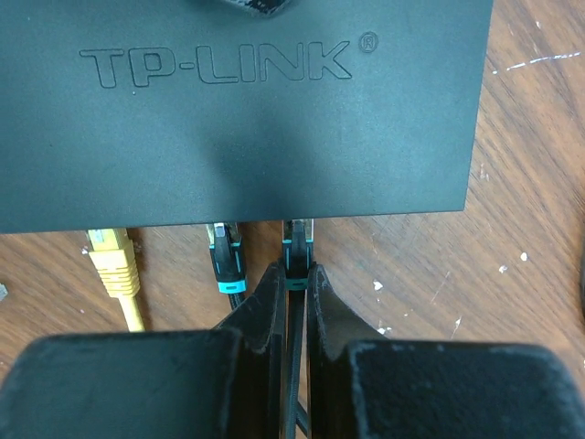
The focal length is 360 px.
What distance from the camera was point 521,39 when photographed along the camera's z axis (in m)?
0.129

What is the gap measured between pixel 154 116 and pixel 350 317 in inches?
3.21

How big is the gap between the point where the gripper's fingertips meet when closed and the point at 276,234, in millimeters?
16

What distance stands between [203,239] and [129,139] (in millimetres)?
52

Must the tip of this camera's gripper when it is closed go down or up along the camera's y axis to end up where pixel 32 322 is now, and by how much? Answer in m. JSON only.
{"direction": "down", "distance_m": 0.026}

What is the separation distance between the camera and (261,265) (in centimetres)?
15.6

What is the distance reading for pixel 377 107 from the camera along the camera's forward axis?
0.111 meters

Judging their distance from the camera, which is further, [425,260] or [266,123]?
[425,260]

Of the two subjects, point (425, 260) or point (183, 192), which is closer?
point (183, 192)

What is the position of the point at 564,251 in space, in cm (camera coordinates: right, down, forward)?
(12.1, 1.2, 16.2)

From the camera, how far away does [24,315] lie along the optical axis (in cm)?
15.9

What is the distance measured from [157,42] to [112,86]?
0.061 ft

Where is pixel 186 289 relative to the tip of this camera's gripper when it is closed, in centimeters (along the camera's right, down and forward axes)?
(-4.9, 1.0, 0.9)

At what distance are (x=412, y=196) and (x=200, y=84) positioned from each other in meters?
0.076

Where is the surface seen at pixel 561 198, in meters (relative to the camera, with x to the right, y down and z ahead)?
(0.112, -0.011, 0.152)

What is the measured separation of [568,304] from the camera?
0.173 meters

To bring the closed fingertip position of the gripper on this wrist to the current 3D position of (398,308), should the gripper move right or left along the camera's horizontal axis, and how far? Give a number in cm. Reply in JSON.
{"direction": "right", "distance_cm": 4.8}

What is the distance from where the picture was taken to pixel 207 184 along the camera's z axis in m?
0.116

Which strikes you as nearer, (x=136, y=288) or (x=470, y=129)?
(x=470, y=129)

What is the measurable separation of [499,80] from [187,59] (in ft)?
0.366

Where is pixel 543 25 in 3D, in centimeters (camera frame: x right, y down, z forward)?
(8.7, -7.2, 12.7)

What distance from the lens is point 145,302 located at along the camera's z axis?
0.523 feet

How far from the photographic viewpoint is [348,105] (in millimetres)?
111

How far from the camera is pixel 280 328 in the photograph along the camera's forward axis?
0.081 m

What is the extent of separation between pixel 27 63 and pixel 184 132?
0.046 m
